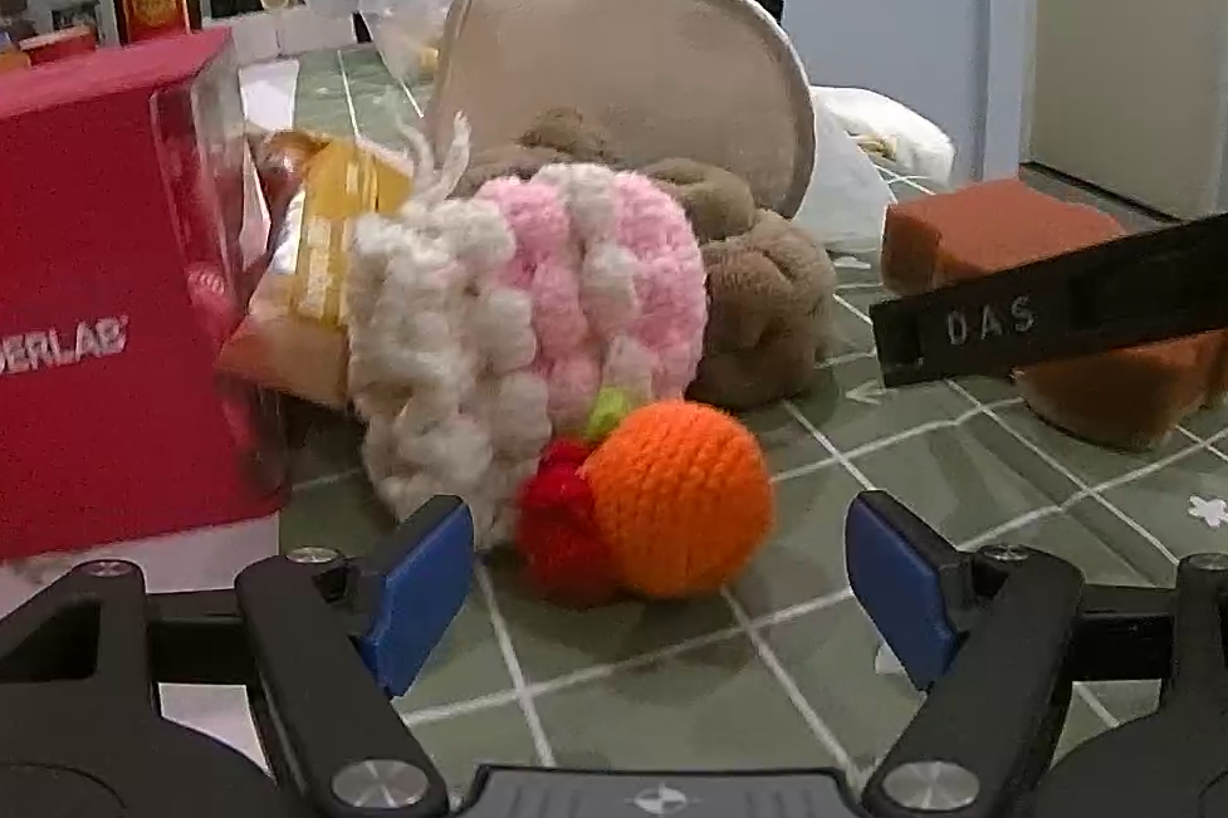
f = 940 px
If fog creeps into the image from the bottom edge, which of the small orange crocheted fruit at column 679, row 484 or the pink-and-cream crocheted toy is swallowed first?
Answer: the small orange crocheted fruit
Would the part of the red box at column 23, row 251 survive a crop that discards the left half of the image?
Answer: no
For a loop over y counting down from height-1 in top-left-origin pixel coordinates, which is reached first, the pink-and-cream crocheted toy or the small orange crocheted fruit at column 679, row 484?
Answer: the small orange crocheted fruit
